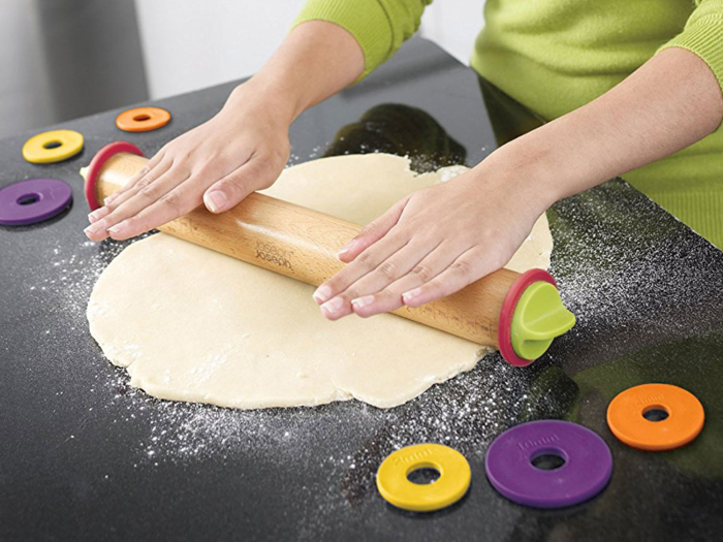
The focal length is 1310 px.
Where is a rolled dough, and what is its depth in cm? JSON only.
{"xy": [277, 315], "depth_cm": 87.7}
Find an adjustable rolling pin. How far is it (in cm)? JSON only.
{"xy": [316, 261], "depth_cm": 86.8}
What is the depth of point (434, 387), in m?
0.801
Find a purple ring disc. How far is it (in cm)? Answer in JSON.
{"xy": [553, 481], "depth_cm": 71.0}
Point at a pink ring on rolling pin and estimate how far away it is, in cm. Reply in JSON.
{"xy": [510, 313], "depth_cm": 78.6}
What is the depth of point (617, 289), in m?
0.867
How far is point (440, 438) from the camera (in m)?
0.761
